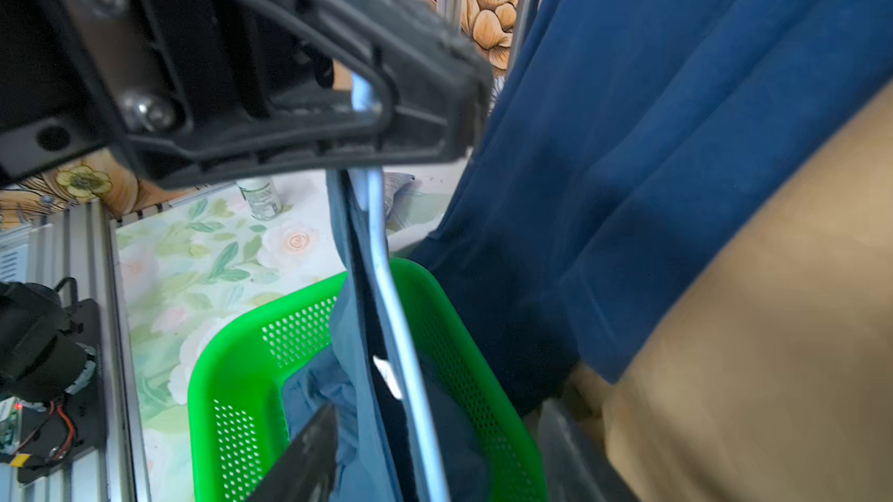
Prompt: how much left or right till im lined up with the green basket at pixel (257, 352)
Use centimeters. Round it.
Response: Close to 20 cm to the left.

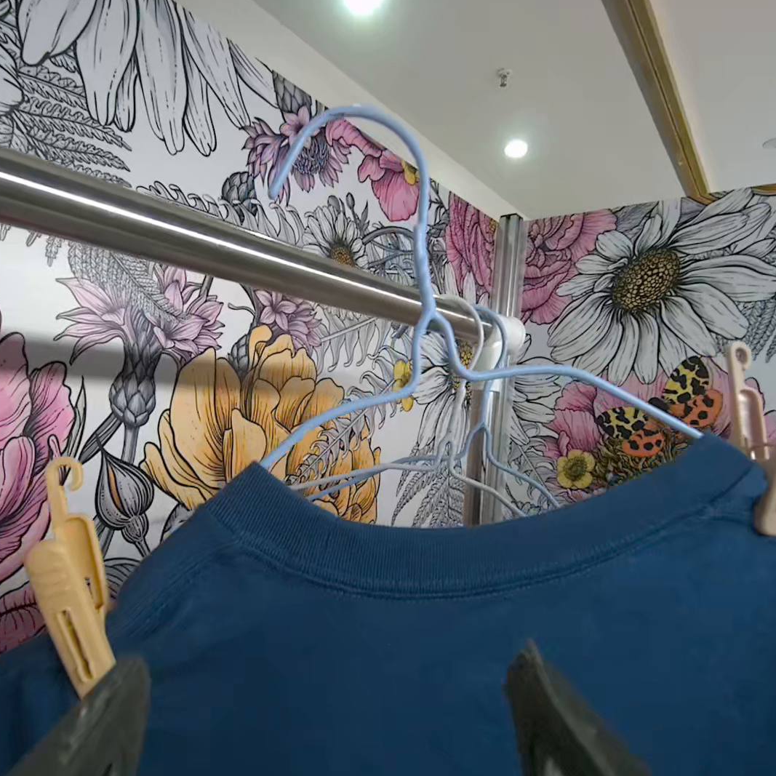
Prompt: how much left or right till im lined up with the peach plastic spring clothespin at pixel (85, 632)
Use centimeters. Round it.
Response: Close to 9 cm to the left.

